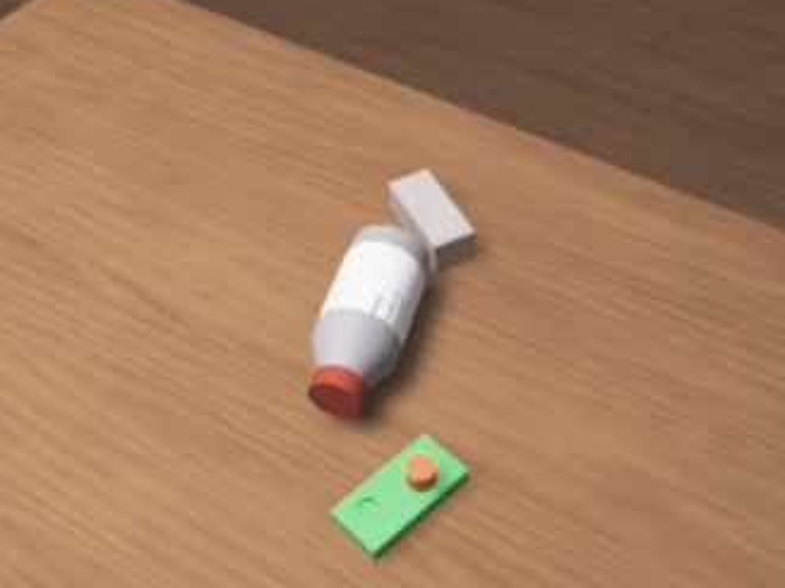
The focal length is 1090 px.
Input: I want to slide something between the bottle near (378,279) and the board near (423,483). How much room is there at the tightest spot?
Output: 3.3 cm.
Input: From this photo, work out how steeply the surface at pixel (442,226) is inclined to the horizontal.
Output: 1 degree.
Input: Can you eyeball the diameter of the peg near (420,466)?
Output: 1.7 cm.
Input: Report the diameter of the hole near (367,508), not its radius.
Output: 1.2 cm.
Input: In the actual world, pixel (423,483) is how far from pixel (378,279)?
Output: 12.4 cm.
